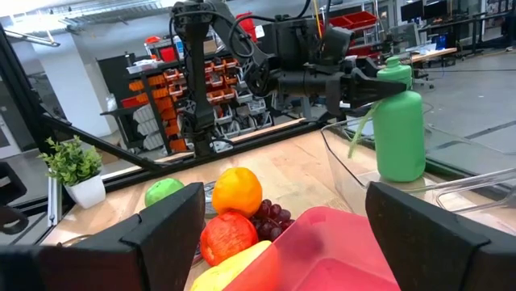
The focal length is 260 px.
the orange at <237, 191> grasp width	6.5cm
farther target (the green apple at <165, 187>, the orange at <237, 191>)	the green apple
lens-to-green bottle at <398, 128> distance	39.4cm
